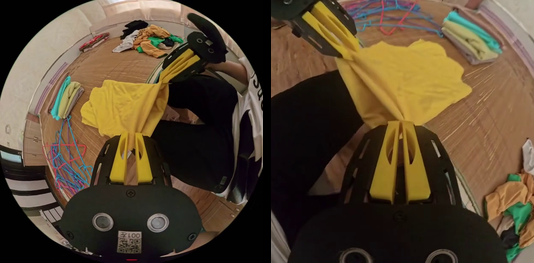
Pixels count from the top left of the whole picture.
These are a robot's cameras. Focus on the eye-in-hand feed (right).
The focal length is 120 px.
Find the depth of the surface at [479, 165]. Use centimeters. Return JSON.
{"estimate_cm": 30.6}
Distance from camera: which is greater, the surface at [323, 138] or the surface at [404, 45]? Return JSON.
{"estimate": "surface at [404, 45]"}
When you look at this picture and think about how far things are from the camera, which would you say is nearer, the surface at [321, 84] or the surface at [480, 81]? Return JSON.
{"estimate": "surface at [321, 84]"}
